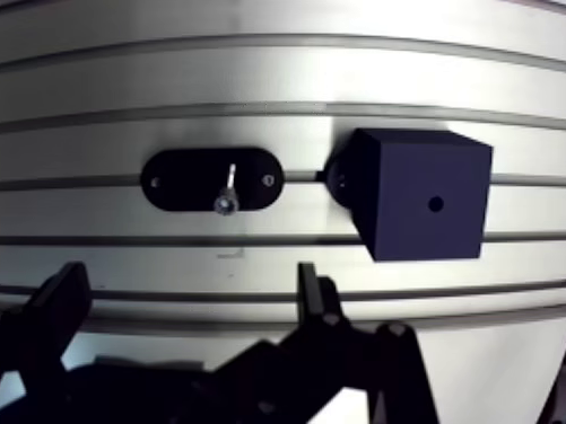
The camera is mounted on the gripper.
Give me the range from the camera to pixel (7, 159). Depth: 30.6 cm.
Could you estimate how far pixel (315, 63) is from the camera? Close to 29.3 cm.
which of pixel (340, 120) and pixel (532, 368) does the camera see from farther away Pixel (532, 368) is farther.
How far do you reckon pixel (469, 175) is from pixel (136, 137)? 23.2 cm or so.
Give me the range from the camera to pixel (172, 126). It's 30.4 cm away.
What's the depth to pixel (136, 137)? Its depth is about 30.6 cm.
